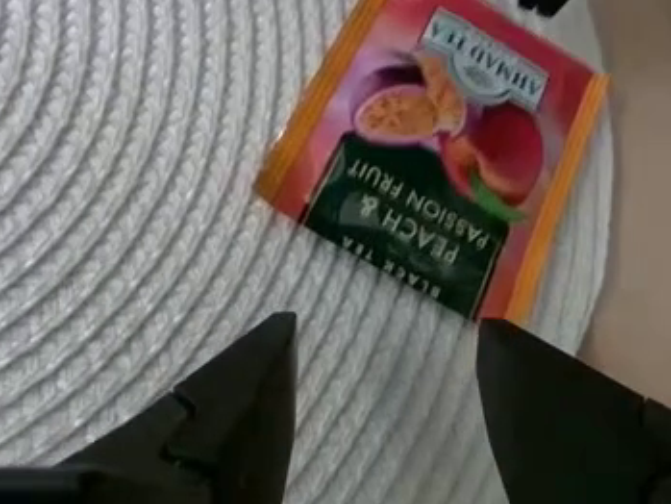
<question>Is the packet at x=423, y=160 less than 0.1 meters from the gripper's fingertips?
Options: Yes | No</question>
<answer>Yes</answer>
